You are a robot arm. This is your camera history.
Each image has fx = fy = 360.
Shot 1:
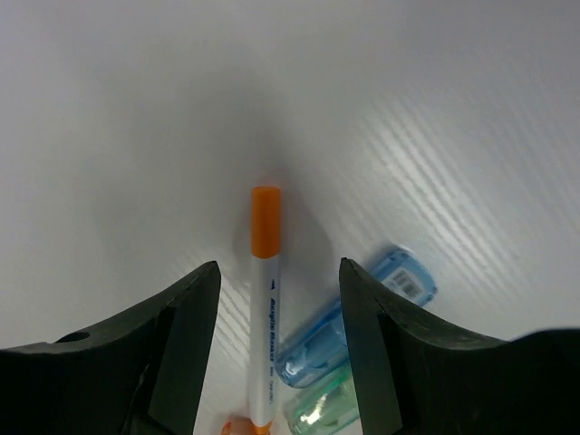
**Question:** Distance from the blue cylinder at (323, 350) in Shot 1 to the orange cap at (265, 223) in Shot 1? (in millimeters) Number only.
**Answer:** 64

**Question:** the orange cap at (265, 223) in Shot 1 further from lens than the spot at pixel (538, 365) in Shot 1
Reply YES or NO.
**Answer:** YES

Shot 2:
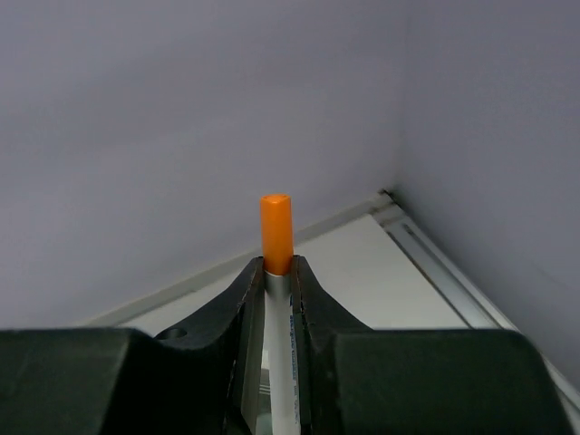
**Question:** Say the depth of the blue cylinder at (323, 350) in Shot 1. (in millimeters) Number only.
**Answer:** 163

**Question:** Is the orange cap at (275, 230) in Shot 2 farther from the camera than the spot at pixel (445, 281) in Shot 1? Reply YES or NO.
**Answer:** NO

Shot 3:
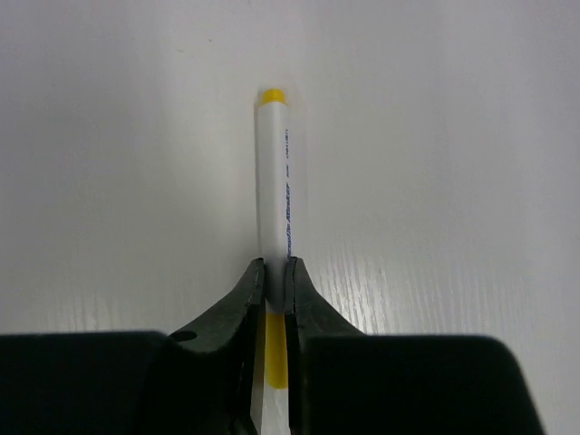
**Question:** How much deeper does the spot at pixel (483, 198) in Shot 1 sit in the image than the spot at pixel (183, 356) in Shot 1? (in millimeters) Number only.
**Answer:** 55

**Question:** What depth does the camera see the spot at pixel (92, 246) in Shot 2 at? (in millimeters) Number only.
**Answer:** 433

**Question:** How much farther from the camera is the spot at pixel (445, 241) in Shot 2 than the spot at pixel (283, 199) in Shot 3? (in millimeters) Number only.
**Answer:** 348

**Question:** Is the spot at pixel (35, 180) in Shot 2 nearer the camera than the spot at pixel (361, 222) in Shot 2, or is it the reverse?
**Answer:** spot at pixel (35, 180) in Shot 2

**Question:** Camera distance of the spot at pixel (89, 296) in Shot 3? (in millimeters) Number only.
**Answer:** 135

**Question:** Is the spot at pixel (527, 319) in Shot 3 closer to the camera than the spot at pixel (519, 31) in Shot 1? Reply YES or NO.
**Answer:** NO

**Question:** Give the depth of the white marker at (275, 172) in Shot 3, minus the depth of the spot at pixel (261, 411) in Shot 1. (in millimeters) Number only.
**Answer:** -31

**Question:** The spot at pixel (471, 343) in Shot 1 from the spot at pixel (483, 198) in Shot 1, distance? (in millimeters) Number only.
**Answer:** 105

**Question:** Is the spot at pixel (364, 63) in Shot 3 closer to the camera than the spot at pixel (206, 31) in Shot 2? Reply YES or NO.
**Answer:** YES

